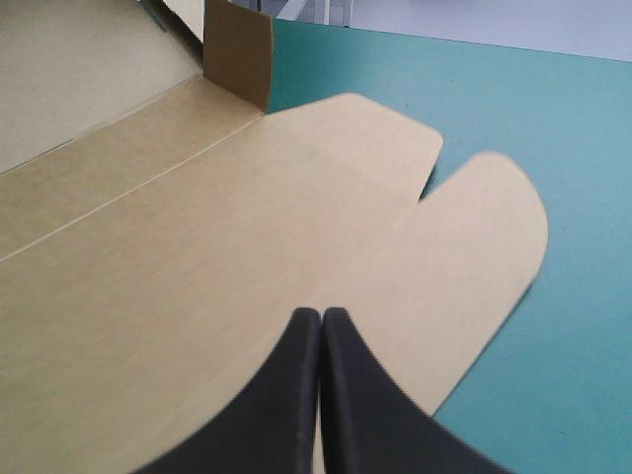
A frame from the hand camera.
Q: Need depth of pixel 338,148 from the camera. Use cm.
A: 46.3 cm
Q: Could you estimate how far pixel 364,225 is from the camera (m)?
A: 0.383 m
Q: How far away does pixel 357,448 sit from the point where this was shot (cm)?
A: 6.5 cm
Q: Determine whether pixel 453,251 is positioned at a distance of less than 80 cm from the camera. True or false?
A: True
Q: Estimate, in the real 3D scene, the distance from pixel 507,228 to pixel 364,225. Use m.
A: 0.114 m
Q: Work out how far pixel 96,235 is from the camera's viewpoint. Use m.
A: 0.364 m
